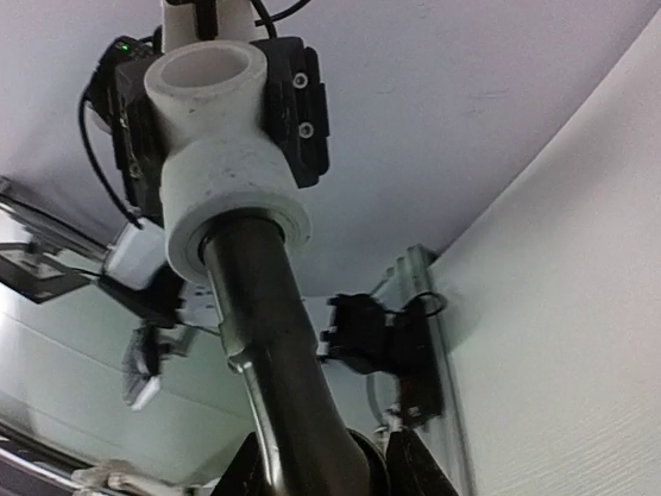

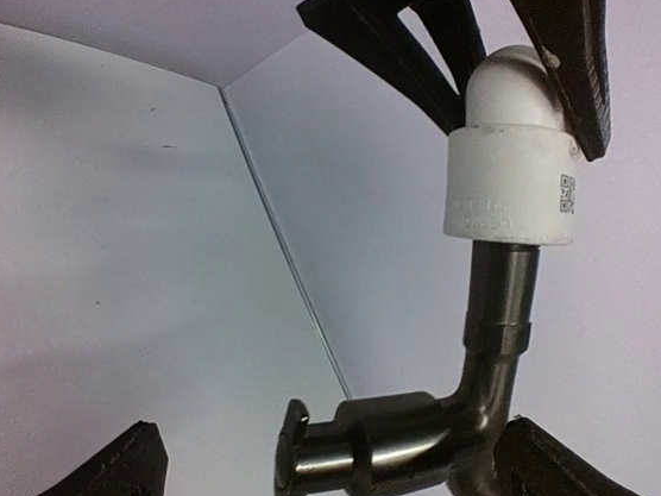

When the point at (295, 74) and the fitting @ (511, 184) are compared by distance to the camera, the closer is the fitting @ (511, 184).
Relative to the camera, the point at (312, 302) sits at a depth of 72.3 cm.
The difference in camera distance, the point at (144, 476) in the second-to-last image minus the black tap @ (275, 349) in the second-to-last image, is 84.6 cm.
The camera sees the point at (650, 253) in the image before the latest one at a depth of 31.2 cm.
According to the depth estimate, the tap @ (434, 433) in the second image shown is 10.0 cm from the camera.
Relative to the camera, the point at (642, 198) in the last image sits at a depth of 51.7 cm.
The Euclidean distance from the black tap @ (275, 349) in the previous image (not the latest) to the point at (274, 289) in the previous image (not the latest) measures 1.4 cm.
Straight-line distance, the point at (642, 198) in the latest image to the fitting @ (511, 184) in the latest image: 61.9 cm.
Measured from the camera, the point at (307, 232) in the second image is 72.6 cm away.
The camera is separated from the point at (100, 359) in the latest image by 31.9 cm.
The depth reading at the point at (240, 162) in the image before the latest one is 9.5 cm.
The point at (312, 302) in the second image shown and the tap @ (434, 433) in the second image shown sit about 62.7 cm from each other.
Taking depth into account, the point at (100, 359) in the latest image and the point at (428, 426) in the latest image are 32.3 cm apart.
